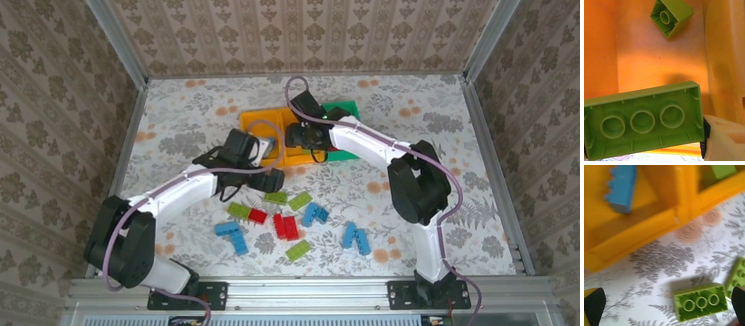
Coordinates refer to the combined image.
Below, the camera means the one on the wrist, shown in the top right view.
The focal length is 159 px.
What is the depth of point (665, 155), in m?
0.169
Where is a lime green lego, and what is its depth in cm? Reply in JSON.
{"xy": [642, 120], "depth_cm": 8.2}
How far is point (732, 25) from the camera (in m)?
0.088
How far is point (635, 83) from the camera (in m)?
0.178
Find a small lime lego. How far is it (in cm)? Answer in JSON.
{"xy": [671, 12], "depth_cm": 14.0}
